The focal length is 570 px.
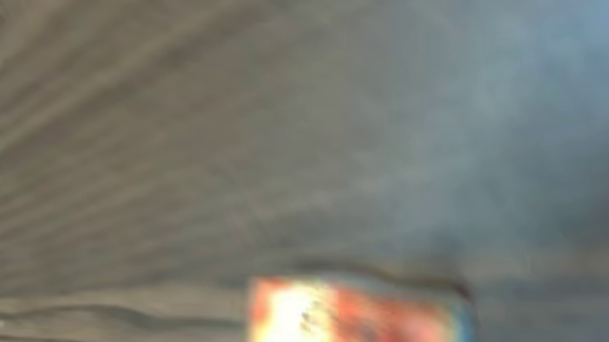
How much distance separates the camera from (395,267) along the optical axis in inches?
6.20

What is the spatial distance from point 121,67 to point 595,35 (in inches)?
5.63

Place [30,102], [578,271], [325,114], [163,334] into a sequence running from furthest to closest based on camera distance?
[30,102], [163,334], [325,114], [578,271]

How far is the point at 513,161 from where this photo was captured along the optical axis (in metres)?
0.146

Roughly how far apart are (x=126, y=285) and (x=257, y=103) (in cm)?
8.2

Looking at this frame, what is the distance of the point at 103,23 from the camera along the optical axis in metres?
0.202

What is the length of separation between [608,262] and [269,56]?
0.104 metres

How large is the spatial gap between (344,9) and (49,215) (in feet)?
0.449

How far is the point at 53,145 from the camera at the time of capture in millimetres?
213

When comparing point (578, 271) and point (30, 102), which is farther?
point (30, 102)

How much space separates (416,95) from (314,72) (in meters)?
0.030

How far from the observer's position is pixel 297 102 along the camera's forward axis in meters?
0.171

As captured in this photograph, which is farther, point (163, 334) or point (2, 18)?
point (2, 18)

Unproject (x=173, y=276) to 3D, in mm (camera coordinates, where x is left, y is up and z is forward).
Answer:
(45, -36, 189)

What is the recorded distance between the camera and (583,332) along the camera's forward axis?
0.139 meters

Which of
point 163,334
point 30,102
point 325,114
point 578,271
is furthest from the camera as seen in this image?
point 30,102

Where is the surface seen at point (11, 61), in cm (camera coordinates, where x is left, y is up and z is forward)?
(12.0, 4.5, 22.4)

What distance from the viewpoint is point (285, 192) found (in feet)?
0.563

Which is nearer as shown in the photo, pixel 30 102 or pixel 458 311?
pixel 458 311

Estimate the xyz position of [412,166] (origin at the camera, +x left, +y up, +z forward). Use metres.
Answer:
(-0.028, 0.001, 0.156)

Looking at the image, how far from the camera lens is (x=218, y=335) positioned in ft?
0.592

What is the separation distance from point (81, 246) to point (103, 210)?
0.062 feet

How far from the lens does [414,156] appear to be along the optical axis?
156 mm
